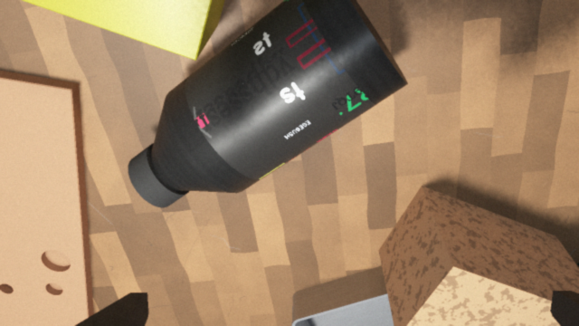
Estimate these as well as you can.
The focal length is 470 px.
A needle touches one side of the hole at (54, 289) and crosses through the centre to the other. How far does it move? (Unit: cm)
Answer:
1.1 centimeters
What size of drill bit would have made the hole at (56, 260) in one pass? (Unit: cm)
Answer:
1.8 centimeters
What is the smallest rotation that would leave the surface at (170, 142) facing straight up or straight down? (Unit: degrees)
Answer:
46°
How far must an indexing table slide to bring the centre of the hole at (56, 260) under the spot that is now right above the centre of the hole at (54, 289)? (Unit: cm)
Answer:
2.6 centimeters
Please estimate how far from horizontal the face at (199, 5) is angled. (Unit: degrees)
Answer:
0°
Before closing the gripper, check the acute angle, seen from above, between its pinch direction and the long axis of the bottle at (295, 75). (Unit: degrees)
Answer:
38°
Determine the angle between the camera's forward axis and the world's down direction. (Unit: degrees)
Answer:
30°
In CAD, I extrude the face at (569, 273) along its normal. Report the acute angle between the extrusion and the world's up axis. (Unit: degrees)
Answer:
90°
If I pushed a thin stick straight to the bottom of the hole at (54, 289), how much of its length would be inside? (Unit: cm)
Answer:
0.5 centimeters
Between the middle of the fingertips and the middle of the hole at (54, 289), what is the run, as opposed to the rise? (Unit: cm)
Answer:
21.6 centimeters
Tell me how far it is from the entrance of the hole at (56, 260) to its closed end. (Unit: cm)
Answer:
0.5 centimeters
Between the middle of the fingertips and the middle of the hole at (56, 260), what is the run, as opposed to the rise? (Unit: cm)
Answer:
19.6 centimeters
